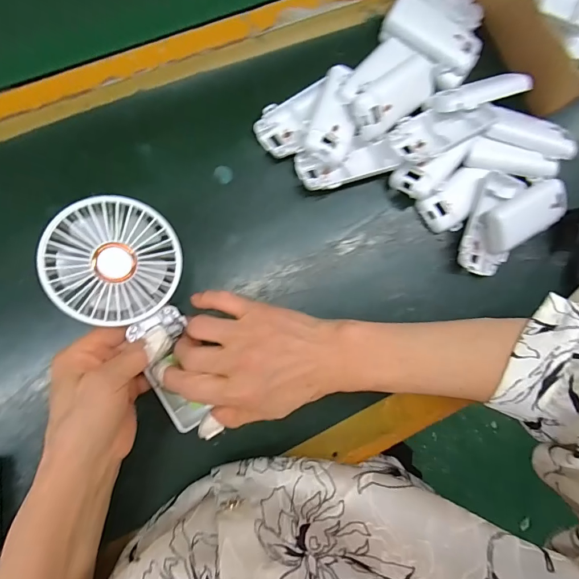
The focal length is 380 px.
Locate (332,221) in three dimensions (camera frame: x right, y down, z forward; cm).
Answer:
(4.2, -6.6, 36.0)

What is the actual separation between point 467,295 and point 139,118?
13.80 inches

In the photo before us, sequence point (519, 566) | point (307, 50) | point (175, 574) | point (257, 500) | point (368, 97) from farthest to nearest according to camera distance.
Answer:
point (307, 50)
point (368, 97)
point (257, 500)
point (175, 574)
point (519, 566)

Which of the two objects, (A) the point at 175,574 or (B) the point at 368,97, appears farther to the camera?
(B) the point at 368,97

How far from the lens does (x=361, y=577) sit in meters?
0.20

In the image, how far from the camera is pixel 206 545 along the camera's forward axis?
24.8cm

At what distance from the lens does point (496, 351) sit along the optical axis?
0.806 ft

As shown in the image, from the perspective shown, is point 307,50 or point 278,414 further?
point 307,50

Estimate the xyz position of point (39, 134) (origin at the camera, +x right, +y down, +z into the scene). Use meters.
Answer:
(-0.215, -0.134, 0.325)

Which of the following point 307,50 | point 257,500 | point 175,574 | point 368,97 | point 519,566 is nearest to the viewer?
point 519,566

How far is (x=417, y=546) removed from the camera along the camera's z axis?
221 mm

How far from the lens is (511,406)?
24.8cm

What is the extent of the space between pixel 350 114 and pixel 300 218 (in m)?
0.10

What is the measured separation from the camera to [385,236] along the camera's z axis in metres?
0.36

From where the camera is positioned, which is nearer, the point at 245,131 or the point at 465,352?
the point at 465,352

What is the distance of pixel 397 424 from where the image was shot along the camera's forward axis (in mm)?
354

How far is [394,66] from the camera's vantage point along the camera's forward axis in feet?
1.10

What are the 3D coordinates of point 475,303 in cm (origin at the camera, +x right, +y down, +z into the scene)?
(18.5, 1.4, 37.4)

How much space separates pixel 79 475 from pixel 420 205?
0.35m

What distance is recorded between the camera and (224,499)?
27.8 centimetres

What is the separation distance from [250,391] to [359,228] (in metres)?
0.19

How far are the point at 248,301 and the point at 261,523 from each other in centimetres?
15.2

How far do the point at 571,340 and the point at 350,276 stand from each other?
6.91 inches
